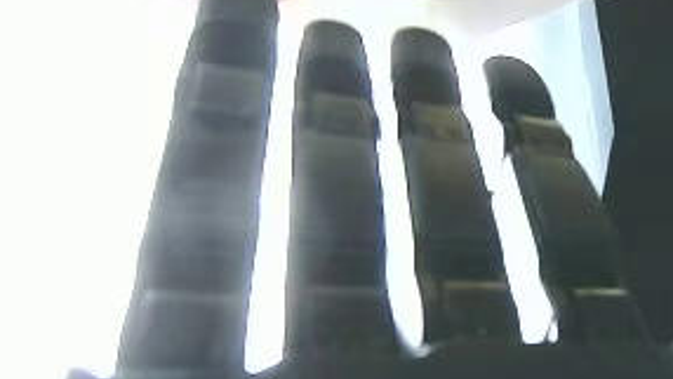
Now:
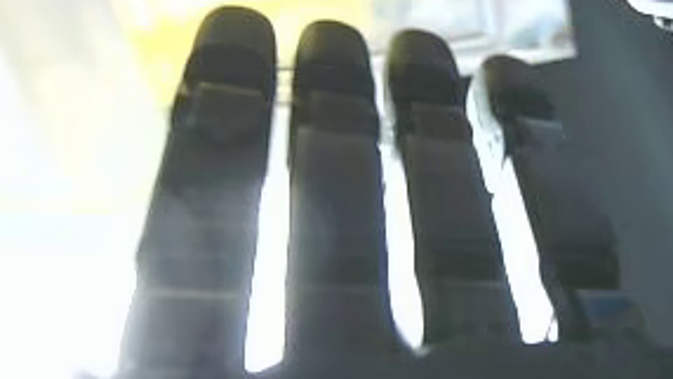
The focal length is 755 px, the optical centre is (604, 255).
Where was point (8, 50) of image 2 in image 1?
out of view
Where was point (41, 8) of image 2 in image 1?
out of view
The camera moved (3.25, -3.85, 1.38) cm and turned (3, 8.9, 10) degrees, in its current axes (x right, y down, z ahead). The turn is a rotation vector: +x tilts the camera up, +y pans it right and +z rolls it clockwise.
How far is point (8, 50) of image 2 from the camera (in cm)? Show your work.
Match in image 1: out of view, so can't triangulate
Estimated depth ≈ 15.1 cm
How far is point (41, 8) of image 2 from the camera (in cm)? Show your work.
Match in image 1: out of view, so can't triangulate
Estimated depth ≈ 15.2 cm
